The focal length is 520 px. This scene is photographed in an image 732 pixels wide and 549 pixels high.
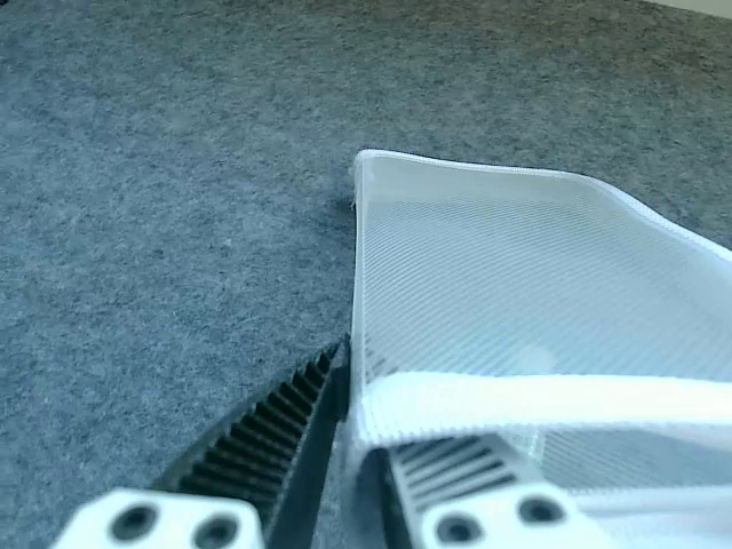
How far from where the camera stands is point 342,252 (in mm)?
263

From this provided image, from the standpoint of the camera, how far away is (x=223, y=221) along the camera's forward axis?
278 mm

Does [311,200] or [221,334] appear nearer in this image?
[221,334]

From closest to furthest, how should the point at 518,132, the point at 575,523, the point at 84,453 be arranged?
the point at 575,523 < the point at 84,453 < the point at 518,132

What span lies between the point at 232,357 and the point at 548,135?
218mm

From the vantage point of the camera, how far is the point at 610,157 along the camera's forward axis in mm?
294

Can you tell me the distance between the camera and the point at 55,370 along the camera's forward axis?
233 mm

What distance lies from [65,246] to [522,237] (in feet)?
0.76

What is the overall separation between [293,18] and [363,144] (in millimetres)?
145

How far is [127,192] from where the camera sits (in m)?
0.29

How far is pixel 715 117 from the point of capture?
12.24 inches

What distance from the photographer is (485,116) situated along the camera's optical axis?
317mm

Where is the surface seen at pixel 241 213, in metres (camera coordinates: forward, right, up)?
(0.280, -0.067, 0.033)

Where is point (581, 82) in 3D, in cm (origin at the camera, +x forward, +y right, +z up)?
(33.2, 13.8, 12.2)

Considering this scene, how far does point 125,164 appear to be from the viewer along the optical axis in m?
0.30

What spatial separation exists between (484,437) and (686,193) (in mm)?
249

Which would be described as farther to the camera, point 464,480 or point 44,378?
point 44,378

